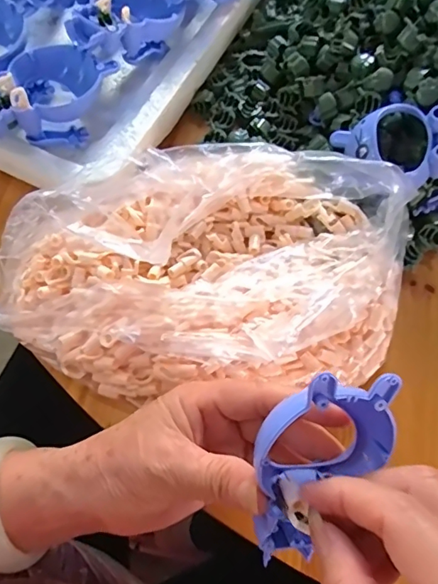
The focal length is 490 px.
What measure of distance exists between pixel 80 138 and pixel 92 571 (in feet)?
1.050

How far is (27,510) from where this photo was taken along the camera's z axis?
0.794 ft

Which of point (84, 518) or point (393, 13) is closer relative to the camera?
point (84, 518)

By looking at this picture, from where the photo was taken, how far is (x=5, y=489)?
243 millimetres

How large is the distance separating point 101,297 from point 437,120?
0.240 metres

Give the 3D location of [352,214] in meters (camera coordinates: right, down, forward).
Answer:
(0.090, -0.052, 0.333)

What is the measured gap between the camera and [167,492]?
22.1 centimetres

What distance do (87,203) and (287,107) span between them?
186 mm

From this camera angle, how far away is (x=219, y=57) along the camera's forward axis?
15.31 inches

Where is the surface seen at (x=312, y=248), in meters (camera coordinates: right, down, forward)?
(0.060, -0.028, 0.315)

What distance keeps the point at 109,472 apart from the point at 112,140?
210 millimetres

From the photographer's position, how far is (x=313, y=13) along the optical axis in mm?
386

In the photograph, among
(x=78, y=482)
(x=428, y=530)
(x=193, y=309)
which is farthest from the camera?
(x=193, y=309)

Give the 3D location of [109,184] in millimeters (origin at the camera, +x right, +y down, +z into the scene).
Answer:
(-69, -67, 304)

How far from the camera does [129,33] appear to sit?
0.328m

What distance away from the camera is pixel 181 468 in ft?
0.715

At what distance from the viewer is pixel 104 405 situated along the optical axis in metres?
0.296

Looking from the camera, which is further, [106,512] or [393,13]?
[393,13]

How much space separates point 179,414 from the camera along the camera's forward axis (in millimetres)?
237

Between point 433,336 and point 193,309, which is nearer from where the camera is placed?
point 193,309

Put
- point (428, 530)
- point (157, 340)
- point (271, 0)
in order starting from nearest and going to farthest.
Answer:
point (428, 530), point (157, 340), point (271, 0)

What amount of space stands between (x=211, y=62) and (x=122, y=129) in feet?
0.335

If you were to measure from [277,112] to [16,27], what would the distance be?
0.637 ft
